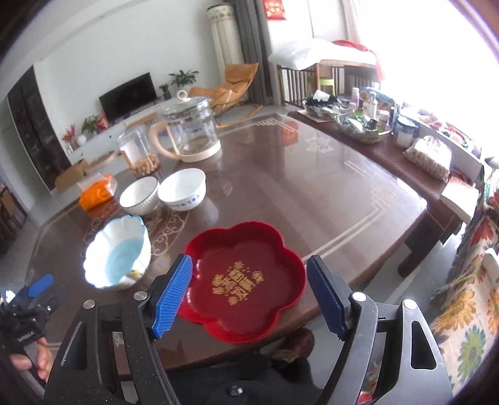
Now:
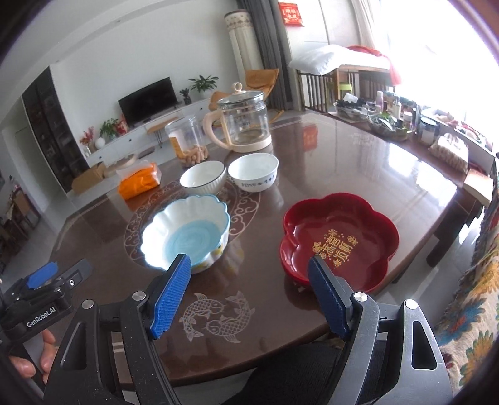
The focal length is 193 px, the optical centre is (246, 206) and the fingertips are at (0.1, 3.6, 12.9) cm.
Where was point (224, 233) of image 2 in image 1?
[138, 258]
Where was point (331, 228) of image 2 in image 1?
[238, 260]
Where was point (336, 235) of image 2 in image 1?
[241, 269]
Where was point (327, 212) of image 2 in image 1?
[236, 242]
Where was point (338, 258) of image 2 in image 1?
[235, 295]
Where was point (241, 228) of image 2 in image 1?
[164, 249]
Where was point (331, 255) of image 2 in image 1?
[229, 291]
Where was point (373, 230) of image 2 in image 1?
[283, 266]
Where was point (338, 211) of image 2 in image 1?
[249, 242]
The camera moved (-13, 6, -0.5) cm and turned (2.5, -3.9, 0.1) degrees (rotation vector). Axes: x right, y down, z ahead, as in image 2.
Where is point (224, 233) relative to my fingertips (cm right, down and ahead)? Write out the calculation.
Same point in image 1: (138, 258)
Lens distortion: too large to triangulate
Estimated depth ≈ 29.1 cm
Right of the camera ≈ -3.5 cm
Down from the camera ≈ 4.1 cm
From the fingertips = (right, down, depth) − fingertips = (-3.5, 4.1, 29.1) − (0.1, 3.6, 12.9) = (-3.6, 0.5, 16.2) cm
Between the fingers? no
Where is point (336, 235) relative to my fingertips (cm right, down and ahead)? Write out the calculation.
Same point in image 1: (241, 269)
Lens distortion: too large to triangulate
Estimated depth ≈ 27.7 cm
Right of the camera ≈ 14.0 cm
Down from the camera ≈ 4.6 cm
From the fingertips = (right, down, depth) − fingertips = (14.0, 4.6, 27.7) − (0.1, 3.6, 12.9) = (13.9, 1.0, 14.8) cm
Between the fingers? no
